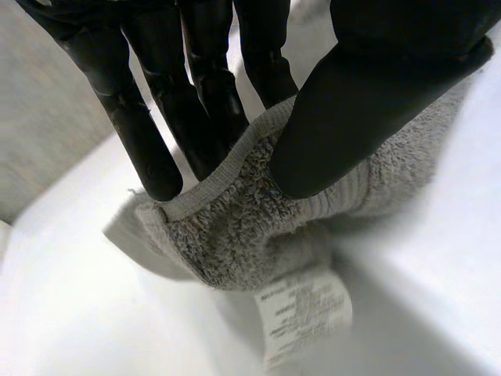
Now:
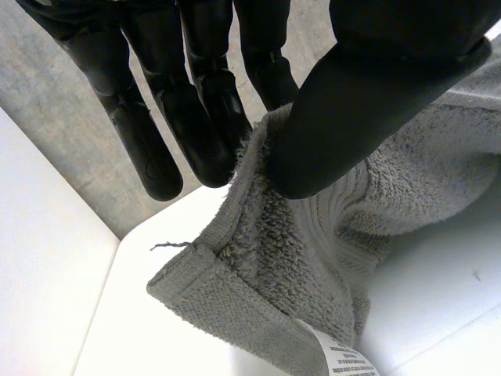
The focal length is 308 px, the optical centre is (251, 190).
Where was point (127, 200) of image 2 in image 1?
[7, 179]
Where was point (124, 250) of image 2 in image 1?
[16, 235]
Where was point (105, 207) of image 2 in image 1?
out of view
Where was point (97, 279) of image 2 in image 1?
out of view
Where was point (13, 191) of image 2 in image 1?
out of view
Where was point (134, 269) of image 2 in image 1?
[29, 254]
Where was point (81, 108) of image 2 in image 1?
out of view
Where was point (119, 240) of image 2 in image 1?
[11, 225]
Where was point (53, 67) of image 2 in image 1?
out of view
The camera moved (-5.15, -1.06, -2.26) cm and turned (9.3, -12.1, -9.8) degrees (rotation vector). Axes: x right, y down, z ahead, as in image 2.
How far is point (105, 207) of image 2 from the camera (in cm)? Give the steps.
Same point in image 1: out of view, so can't triangulate
Depth by eye: about 66.6 cm
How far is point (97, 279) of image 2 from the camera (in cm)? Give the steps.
Same point in image 1: out of view, so can't triangulate
Depth by eye: about 53.7 cm
